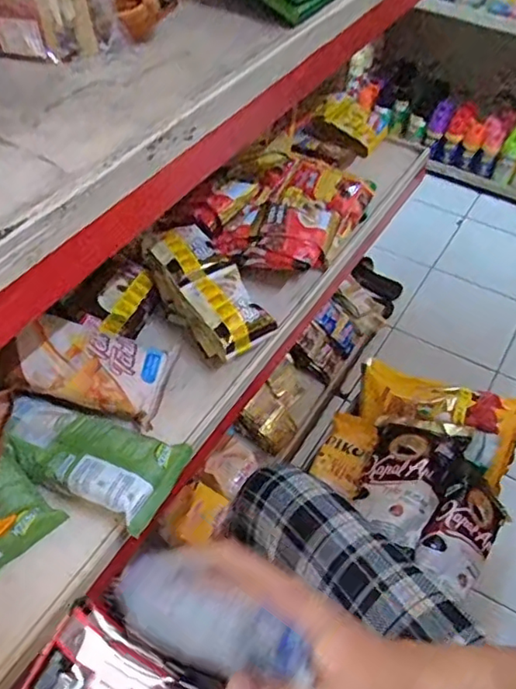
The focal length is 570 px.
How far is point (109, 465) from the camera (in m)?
0.65
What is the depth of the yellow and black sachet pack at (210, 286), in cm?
79.9
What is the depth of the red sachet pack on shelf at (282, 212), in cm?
88.9
